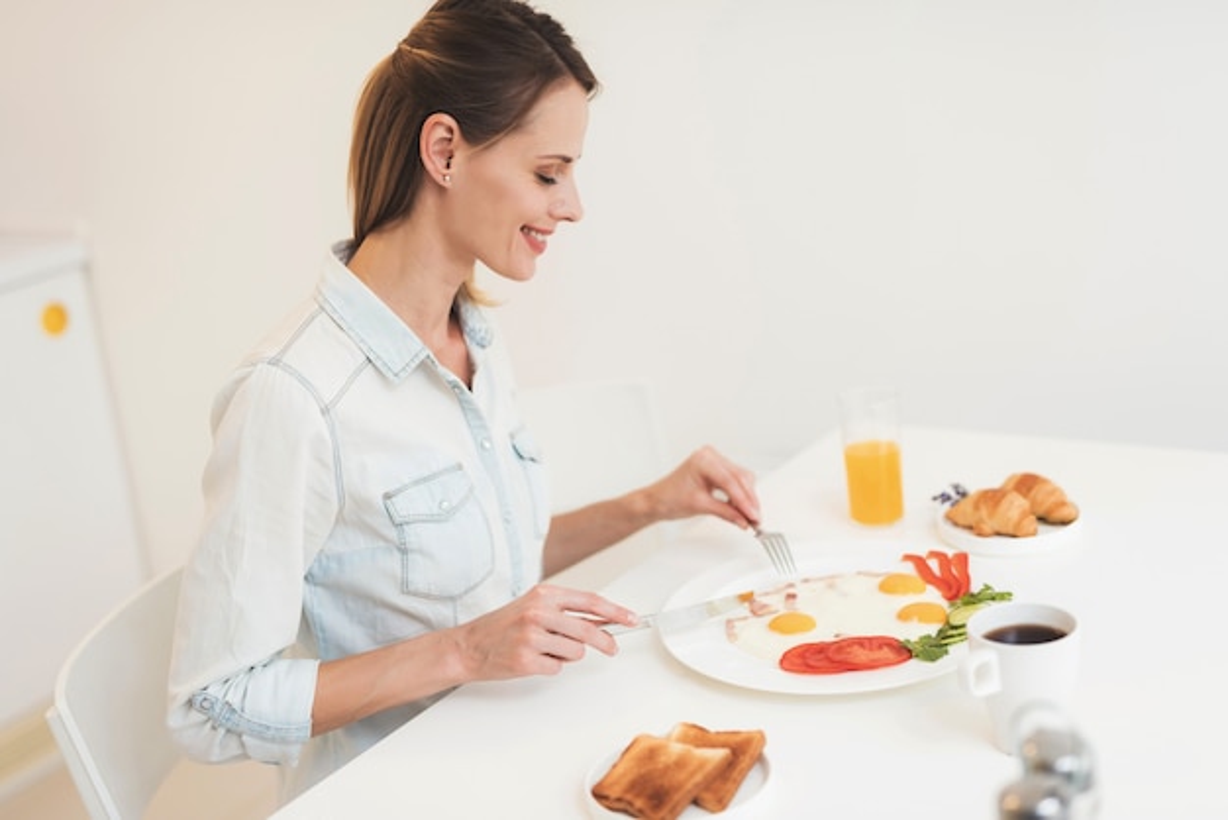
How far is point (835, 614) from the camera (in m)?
1.206
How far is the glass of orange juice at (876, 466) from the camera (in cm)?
154.8
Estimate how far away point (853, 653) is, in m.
1.201
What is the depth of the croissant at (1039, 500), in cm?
144.6
